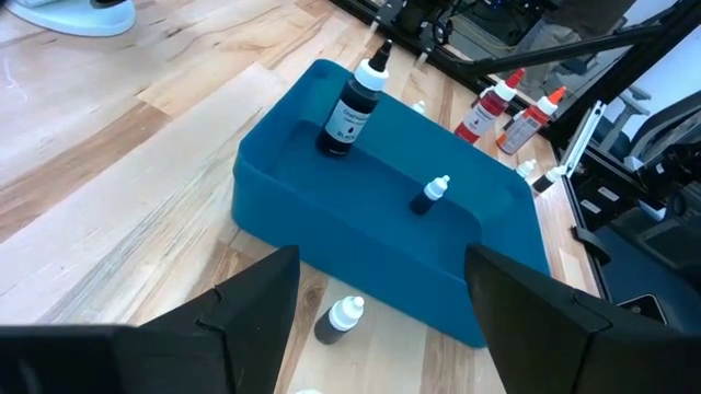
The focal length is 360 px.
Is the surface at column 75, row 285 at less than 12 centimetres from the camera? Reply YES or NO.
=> NO.
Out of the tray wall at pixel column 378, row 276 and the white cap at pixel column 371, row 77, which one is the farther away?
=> The white cap.
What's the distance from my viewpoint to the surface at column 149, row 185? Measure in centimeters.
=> 25.4 centimetres.
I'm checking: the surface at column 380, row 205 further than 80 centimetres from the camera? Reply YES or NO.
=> NO.
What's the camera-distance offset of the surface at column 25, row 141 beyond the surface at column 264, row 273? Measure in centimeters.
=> 15.0 centimetres.
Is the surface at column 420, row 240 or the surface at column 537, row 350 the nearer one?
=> The surface at column 537, row 350.
